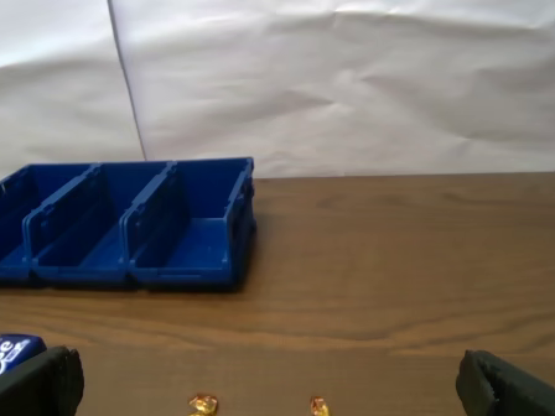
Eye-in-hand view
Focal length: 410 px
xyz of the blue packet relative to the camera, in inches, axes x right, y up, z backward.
(-8.1, -3.8, -12.4)
